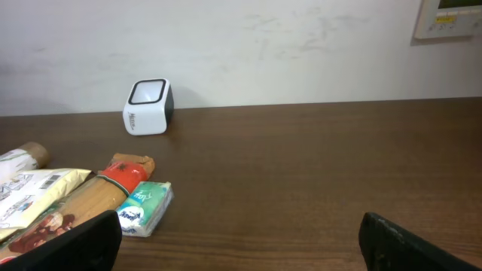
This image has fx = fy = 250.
The teal packet, left or right of the fingertips, and how much?
[A] 12cm to the left
[B] 12cm to the right
A
I'd like the distance from the camera to the teal packet.
[A] 30cm
[B] 15cm
[C] 8cm
A
